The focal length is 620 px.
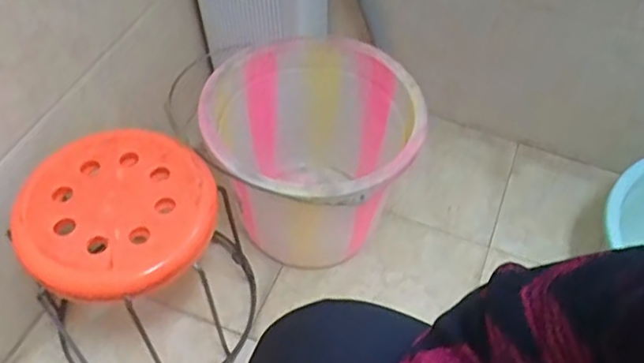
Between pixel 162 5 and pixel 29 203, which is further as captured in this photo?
pixel 162 5

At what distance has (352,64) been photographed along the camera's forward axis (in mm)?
969

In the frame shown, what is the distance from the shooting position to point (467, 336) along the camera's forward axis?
0.333m

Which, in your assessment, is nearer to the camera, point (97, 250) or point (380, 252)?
point (97, 250)

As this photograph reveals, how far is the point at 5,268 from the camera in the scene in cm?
81.2

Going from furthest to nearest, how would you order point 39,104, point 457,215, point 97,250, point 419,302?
1. point 457,215
2. point 419,302
3. point 39,104
4. point 97,250

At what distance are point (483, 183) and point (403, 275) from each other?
26.6cm

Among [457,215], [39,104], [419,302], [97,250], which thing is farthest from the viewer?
[457,215]

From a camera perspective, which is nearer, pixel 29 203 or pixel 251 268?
pixel 29 203

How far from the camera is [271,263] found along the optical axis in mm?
1002

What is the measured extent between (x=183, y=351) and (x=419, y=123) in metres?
0.478

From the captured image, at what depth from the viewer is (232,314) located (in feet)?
3.151

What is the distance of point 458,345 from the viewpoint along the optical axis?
0.335 m

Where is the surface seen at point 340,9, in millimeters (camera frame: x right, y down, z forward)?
(33, -304, 1098)

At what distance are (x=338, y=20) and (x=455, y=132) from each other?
0.296 m

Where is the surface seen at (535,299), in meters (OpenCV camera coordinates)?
(0.110, 0.061, 0.321)

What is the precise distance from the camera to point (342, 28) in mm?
1131

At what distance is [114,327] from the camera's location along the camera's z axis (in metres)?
0.923

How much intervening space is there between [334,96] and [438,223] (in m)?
0.287

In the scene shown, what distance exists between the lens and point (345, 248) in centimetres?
97.2

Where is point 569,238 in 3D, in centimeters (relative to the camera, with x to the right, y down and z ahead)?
(39.6, 9.2, 99.9)

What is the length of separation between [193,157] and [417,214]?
1.501 ft

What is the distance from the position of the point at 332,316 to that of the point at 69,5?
578 mm
